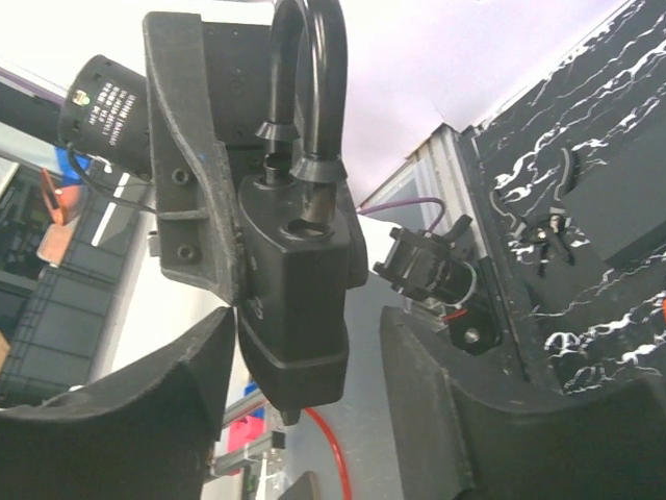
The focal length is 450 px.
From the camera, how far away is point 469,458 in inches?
2.67

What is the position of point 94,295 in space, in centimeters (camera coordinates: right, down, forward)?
(-121.6, 23.0, 223.3)

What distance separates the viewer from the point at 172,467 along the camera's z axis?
8.2 centimetres

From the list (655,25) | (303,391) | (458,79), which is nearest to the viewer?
(303,391)

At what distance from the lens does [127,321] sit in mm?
2286

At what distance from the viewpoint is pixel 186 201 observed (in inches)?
6.91

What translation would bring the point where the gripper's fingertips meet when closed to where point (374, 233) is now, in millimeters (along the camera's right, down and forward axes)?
(57, -40, 400)

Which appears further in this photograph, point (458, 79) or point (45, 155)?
point (45, 155)

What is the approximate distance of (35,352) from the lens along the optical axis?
196.7 cm

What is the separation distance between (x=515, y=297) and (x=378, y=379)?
0.254m

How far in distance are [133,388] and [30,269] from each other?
9.680 feet

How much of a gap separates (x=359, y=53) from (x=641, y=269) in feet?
1.563

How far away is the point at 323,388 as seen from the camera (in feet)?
0.380

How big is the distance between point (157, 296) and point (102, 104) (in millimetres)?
2358

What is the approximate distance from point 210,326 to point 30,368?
229.5 centimetres

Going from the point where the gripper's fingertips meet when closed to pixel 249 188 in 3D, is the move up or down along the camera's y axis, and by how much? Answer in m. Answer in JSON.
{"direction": "up", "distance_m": 0.039}

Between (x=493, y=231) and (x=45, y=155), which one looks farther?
(x=45, y=155)

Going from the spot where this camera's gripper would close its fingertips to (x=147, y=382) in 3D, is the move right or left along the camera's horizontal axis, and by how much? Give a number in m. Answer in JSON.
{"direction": "left", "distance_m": 0.026}

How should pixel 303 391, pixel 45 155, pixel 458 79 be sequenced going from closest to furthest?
1. pixel 303 391
2. pixel 458 79
3. pixel 45 155

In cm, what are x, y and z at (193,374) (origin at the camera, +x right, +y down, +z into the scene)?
(-3.0, 2.7, 9.6)

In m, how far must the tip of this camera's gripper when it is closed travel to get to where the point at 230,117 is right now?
0.090

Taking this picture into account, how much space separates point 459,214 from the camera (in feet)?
2.307

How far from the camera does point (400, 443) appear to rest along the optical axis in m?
0.119

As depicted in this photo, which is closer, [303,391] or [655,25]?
[303,391]

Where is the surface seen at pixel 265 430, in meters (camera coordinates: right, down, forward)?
(-0.137, 0.366, 0.905)

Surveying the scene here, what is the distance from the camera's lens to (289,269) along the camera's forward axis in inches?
3.90

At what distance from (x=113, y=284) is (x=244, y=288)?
2.482 meters
